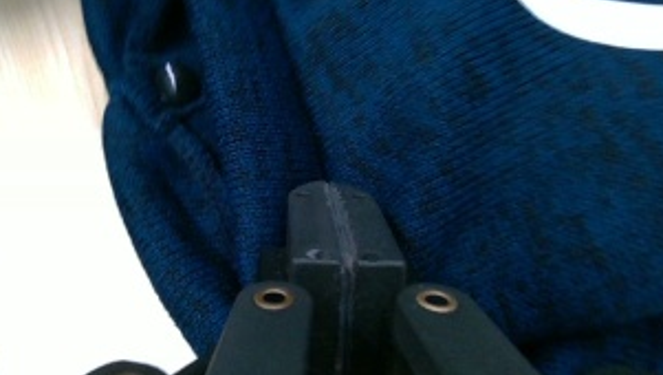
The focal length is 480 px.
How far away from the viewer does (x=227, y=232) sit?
12.0 centimetres

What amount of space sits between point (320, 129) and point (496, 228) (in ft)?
0.18

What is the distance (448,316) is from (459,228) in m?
0.04

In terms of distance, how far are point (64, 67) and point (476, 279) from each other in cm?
18.5

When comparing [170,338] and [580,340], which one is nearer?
[580,340]

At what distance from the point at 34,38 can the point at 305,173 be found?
16.6cm

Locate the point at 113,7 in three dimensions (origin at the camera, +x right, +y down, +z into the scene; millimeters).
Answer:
(-79, -65, 165)

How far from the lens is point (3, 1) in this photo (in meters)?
0.23

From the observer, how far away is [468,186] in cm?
10.4

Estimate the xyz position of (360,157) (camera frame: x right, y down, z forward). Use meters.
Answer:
(0.007, -0.007, 0.122)

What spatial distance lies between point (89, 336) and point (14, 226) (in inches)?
2.13

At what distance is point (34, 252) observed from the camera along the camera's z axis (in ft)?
0.49

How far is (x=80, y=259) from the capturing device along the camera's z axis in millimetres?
146

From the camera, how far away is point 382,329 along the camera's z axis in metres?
0.08

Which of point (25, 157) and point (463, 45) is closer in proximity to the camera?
point (463, 45)

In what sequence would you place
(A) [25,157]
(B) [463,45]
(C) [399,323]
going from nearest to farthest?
(C) [399,323], (B) [463,45], (A) [25,157]

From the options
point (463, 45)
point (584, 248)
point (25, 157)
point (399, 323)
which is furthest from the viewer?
point (25, 157)

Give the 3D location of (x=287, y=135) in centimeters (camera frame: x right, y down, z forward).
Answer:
(-1.2, -1.4, 12.7)

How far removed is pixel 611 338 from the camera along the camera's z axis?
3.80 inches

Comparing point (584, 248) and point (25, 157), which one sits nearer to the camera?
point (584, 248)

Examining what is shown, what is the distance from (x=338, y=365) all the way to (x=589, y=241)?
2.05 inches

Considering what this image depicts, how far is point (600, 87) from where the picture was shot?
103mm

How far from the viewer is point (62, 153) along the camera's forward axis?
16.9 centimetres
